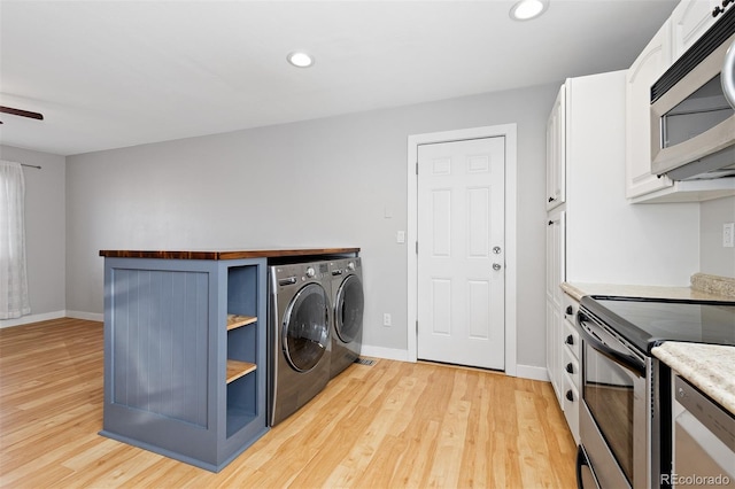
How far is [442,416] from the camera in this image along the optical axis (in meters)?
2.13

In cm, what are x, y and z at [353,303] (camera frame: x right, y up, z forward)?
(-12, -51, 295)

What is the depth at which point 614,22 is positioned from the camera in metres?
1.94

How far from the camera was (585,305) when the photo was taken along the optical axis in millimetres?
1448

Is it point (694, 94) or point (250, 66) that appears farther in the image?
point (250, 66)

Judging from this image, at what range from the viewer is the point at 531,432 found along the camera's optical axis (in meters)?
1.94

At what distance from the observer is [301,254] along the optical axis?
2234 millimetres

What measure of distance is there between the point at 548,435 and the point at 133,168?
17.5 feet

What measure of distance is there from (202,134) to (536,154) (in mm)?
3647

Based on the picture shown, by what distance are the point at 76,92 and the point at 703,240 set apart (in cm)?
456

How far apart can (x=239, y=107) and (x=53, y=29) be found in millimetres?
1387

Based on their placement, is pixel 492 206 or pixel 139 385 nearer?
pixel 139 385

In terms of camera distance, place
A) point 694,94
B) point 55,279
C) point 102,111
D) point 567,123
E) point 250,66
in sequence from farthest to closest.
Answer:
point 55,279, point 102,111, point 250,66, point 567,123, point 694,94

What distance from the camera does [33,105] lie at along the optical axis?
3.16 meters

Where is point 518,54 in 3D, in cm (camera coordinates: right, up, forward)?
(101, 128, 228)

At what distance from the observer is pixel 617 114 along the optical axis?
1892 mm

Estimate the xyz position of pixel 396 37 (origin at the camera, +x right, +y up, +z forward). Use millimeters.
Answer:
(181, 1279, 2096)

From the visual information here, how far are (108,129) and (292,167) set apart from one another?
7.24ft

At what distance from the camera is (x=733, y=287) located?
1517mm

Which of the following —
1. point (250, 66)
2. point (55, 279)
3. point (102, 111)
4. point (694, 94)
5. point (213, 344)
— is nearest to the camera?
point (694, 94)

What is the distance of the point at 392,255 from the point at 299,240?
1.04 meters

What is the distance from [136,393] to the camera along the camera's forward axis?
1.82 meters

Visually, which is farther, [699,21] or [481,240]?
[481,240]
